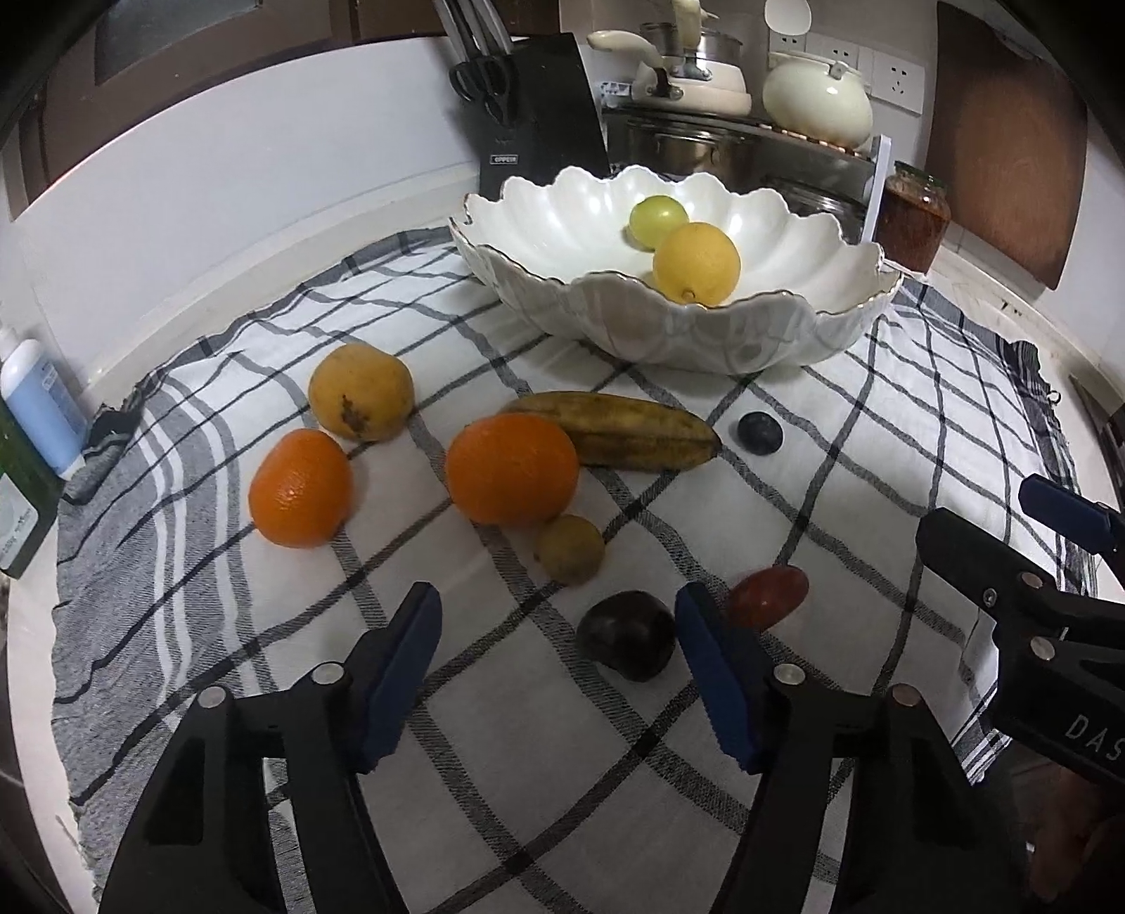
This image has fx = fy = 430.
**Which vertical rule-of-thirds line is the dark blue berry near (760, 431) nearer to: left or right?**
right

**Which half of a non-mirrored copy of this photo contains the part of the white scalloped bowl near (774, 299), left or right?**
right

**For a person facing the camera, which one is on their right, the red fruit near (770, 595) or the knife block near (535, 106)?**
the knife block

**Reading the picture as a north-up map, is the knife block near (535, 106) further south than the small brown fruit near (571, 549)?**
no

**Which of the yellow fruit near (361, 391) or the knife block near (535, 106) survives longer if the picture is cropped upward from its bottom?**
the knife block

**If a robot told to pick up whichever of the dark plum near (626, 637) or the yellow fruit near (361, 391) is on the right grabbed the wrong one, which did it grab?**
the yellow fruit

